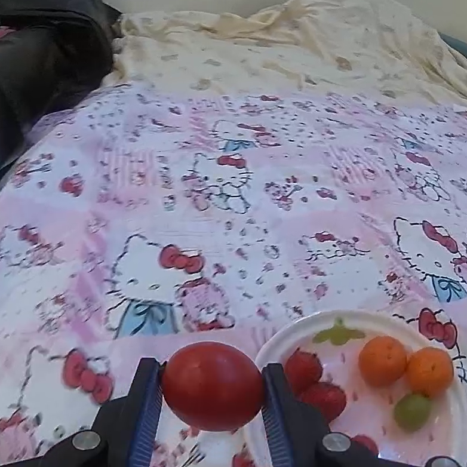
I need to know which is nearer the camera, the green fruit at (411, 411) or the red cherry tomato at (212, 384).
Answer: The red cherry tomato.
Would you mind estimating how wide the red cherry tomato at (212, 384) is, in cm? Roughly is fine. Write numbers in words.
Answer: Three centimetres.
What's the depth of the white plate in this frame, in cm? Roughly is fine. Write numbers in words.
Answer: Twenty-four centimetres.
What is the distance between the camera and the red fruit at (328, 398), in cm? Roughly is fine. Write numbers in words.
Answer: Twenty-six centimetres.
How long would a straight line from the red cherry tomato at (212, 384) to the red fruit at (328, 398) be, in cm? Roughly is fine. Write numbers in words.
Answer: Eighteen centimetres.
